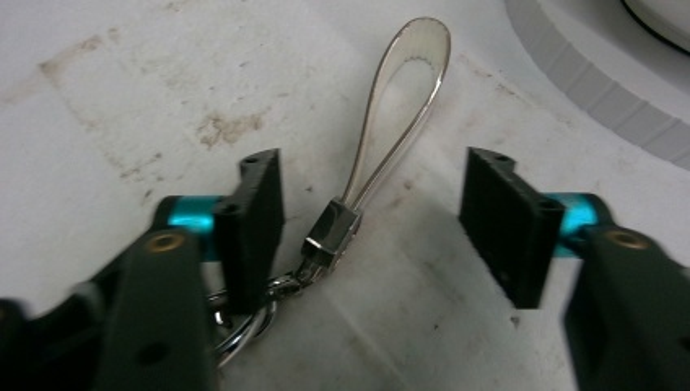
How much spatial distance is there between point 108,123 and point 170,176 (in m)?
0.033

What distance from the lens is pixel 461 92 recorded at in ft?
0.417

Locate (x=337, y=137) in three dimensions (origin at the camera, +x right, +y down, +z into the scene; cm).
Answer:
(-0.2, -1.9, 11.8)

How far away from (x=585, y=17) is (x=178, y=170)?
148 mm

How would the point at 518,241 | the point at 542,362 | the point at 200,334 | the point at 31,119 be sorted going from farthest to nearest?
the point at 31,119 → the point at 542,362 → the point at 518,241 → the point at 200,334

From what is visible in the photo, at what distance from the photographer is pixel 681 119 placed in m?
0.107

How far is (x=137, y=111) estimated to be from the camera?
4.80 inches

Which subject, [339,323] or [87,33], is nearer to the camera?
[339,323]

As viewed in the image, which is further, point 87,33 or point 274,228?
point 87,33

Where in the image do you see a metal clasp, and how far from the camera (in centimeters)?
(329, 233), 8.7 centimeters

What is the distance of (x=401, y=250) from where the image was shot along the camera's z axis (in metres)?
0.102

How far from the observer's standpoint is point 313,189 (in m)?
0.110

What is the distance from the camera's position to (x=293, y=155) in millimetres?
115

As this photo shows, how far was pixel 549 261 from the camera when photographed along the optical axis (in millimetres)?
67

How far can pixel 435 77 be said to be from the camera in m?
0.127

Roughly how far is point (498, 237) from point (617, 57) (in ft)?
0.289

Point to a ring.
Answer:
(244, 325)

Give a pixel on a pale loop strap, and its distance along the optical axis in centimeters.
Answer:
[402, 105], 12.4 centimeters

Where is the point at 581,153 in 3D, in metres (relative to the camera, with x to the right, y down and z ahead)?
(0.079, -0.014, 0.117)

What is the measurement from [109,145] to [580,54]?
0.160m
